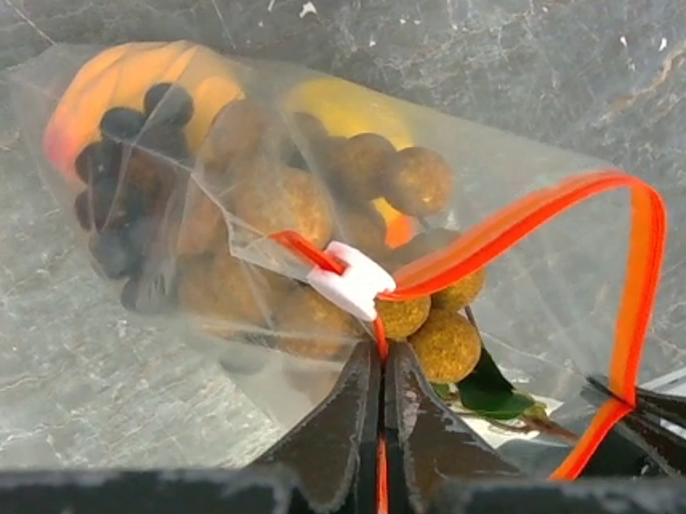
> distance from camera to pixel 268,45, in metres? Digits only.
0.375
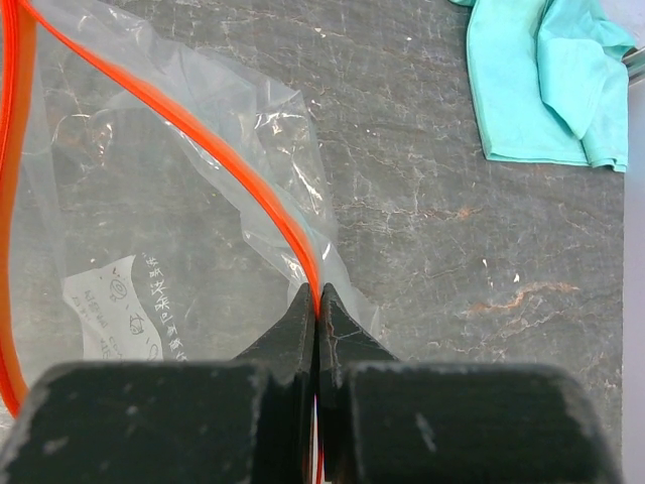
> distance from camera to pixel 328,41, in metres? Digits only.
0.387
